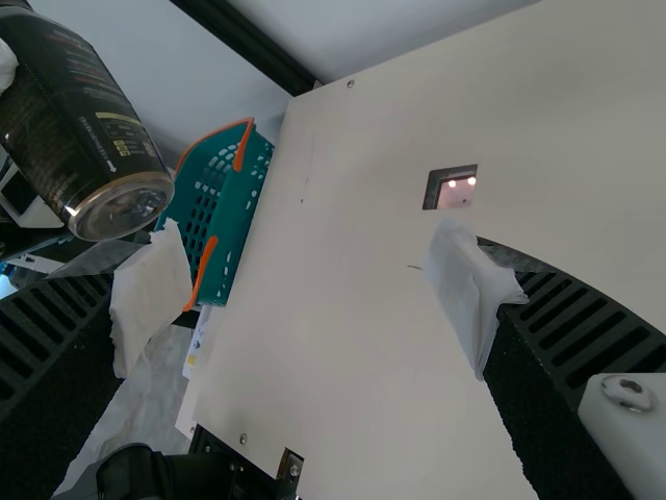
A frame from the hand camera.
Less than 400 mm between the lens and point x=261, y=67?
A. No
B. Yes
A. No
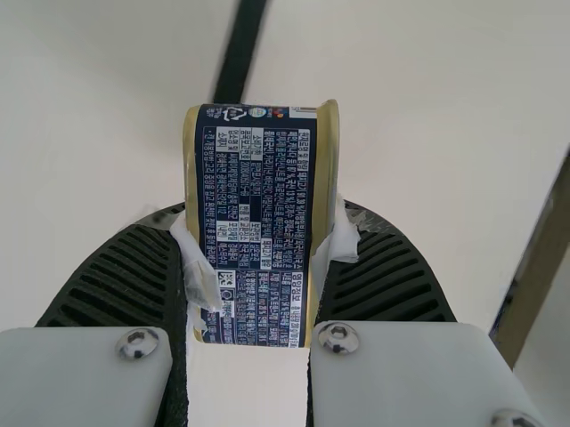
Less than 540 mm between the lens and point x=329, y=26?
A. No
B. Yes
B. Yes
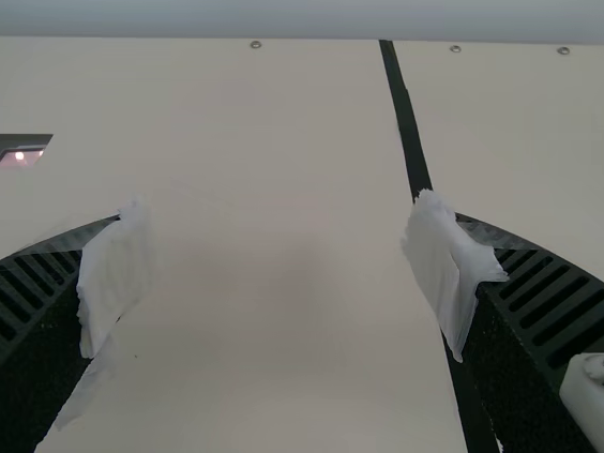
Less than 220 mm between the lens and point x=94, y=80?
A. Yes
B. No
B. No
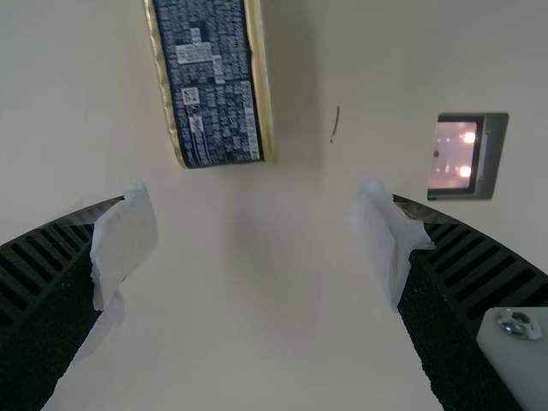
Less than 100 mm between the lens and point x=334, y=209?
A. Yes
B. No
B. No
